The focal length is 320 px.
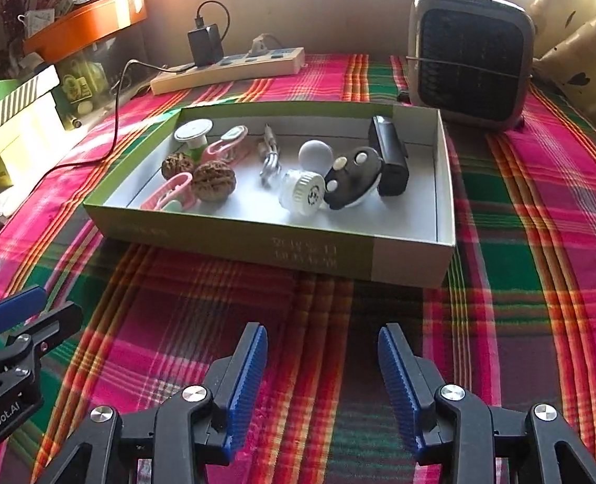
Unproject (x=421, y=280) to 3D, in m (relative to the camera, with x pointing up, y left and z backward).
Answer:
(-0.019, -0.062, -0.154)

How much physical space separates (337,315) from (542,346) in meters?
0.111

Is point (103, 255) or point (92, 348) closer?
point (92, 348)

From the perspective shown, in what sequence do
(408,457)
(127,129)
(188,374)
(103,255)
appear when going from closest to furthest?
(408,457) < (188,374) < (103,255) < (127,129)

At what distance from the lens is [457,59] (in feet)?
0.740

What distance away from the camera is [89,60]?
447mm

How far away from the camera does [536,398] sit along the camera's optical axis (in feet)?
0.352

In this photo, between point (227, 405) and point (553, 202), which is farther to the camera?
point (553, 202)

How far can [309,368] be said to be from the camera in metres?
0.140

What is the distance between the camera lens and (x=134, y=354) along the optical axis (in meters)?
0.154

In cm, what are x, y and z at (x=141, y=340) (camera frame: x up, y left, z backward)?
(-5.4, 8.8, -16.0)

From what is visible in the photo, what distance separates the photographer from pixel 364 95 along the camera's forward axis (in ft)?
1.116

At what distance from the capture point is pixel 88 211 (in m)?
0.201

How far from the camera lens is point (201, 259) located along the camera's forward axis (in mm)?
194

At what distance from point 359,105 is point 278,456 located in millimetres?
242

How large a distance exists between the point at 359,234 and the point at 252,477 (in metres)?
0.117

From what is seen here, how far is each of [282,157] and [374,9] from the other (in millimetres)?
417

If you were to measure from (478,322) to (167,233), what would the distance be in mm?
183

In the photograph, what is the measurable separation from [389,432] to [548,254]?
0.149 m

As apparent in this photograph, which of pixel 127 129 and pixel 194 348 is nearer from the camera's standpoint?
pixel 194 348

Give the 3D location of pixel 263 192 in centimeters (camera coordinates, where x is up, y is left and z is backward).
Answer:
(3.6, 2.5, -22.9)

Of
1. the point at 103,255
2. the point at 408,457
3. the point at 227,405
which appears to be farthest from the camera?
the point at 103,255

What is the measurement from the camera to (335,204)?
0.650ft
